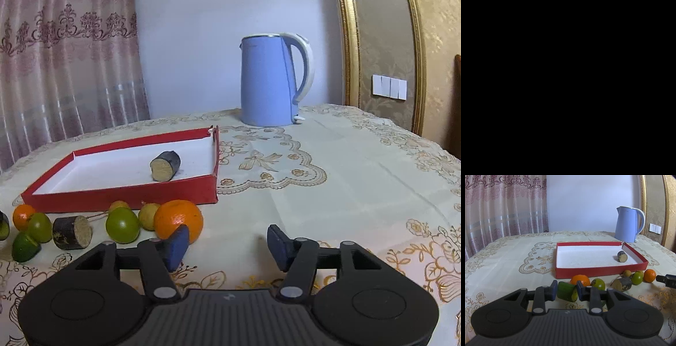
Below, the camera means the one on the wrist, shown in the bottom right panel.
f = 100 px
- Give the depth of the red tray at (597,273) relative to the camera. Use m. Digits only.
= 0.251
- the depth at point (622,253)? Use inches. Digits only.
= 12.6
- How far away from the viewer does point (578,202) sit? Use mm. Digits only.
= 1085
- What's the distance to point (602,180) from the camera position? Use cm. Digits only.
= 84.2
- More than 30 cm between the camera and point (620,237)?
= Yep.
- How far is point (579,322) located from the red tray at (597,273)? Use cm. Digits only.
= 21.1
